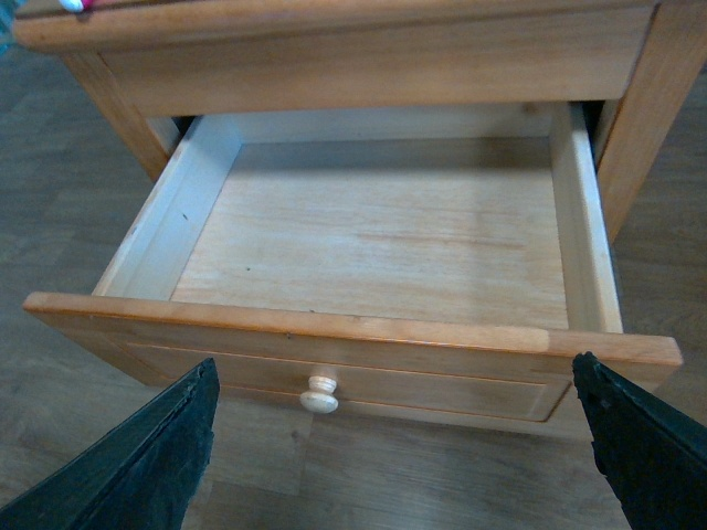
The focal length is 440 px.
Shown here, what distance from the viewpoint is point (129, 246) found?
1.134 feet

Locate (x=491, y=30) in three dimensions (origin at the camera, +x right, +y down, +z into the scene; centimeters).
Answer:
(8.4, -14.7, 26.6)

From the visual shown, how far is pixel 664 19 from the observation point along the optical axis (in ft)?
0.808

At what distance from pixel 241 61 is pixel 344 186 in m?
0.163

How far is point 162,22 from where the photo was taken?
28.9 centimetres

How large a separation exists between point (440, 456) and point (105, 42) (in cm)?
55.2

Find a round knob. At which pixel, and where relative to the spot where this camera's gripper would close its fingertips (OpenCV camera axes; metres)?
(318, 393), offset (-0.030, 0.056, 0.179)

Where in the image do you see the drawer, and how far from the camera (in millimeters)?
[365, 236], 403 millimeters

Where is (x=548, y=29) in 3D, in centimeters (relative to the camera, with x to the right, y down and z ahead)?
(11.6, -14.4, 26.1)

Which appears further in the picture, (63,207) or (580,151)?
(63,207)

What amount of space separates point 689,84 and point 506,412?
9.39 inches

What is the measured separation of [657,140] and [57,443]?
835 millimetres

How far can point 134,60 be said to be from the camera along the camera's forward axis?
328 mm

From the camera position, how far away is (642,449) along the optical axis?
0.079 metres

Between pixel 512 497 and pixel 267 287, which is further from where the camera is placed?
pixel 512 497

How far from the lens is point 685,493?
0.231 feet

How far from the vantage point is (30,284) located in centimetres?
86.5

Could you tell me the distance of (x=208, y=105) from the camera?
1.158 feet
